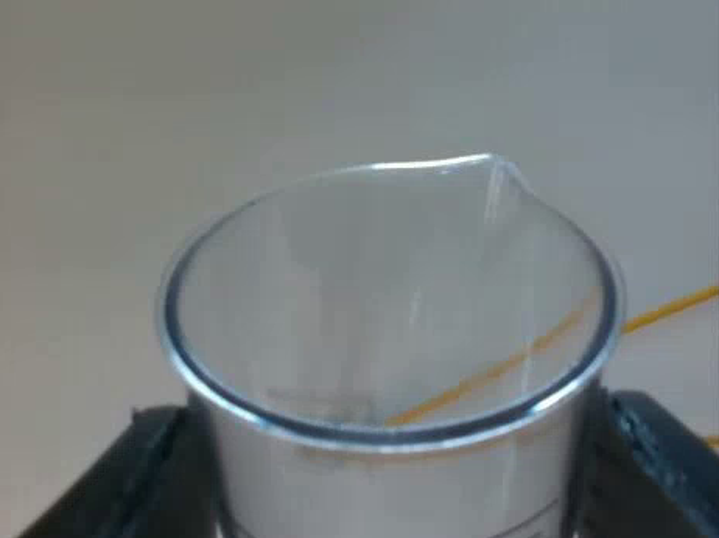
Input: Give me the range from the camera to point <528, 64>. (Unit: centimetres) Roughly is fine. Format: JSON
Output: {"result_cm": 79}
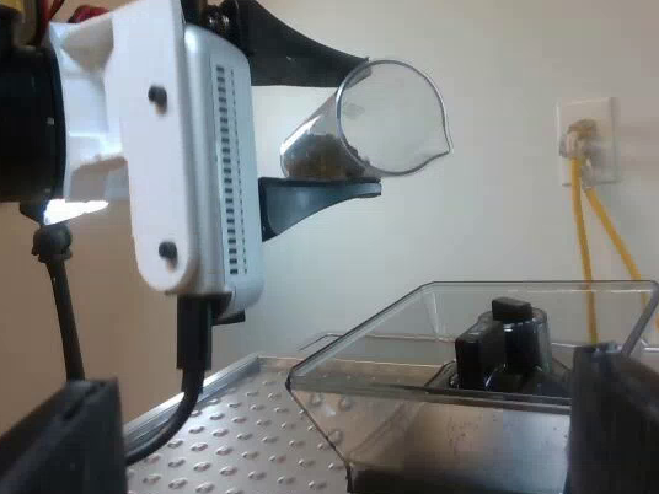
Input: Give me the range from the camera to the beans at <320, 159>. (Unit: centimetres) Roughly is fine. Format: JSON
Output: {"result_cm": 36}
